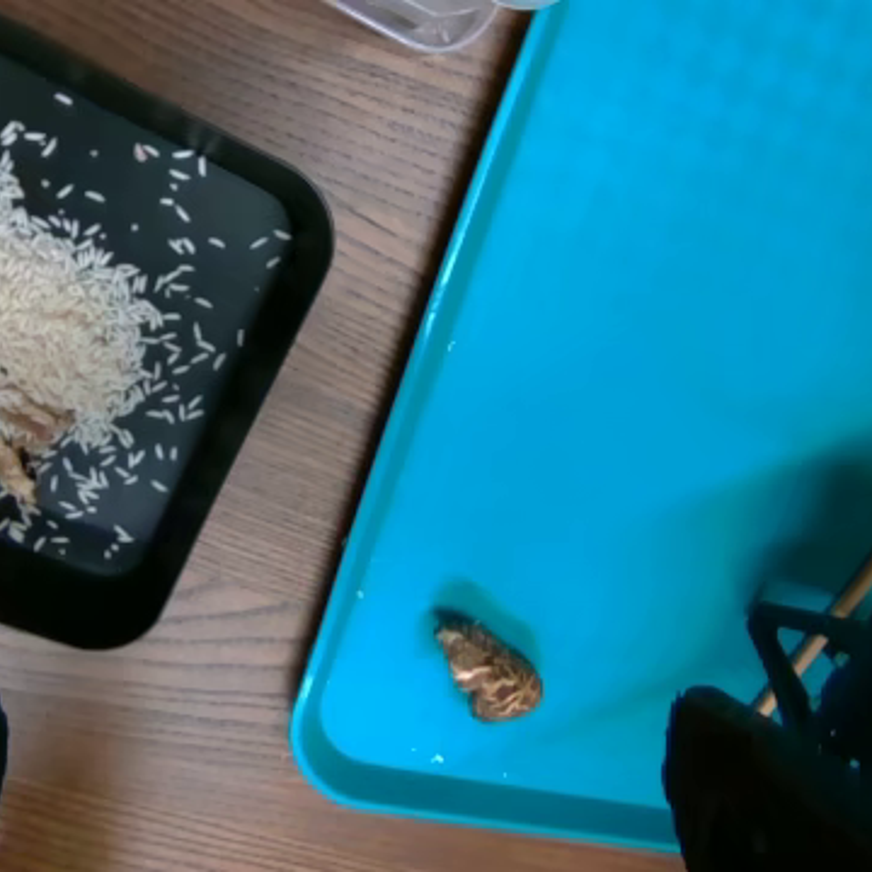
[request] Vertically in the frame, which direction is the tray at (786, 228) from the small brown food scrap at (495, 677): down or up?
[reply] Up.
[request] Moving the small brown food scrap horizontally to reach the tray at (786, 228): right or left?
[reply] Right.
